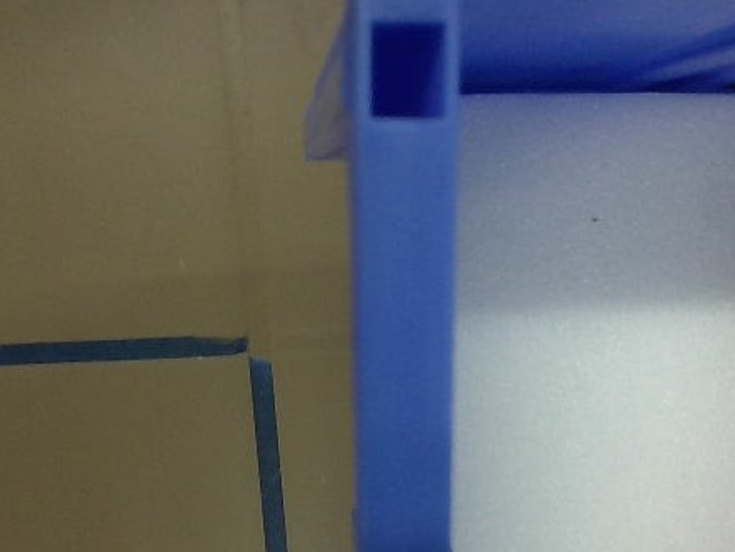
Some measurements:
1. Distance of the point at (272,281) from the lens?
13.4 in
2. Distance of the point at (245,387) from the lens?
13.7 in
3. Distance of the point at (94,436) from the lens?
13.9 in
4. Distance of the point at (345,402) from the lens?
13.6 in
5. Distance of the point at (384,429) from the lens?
3.8 in
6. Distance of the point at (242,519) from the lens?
13.9 in
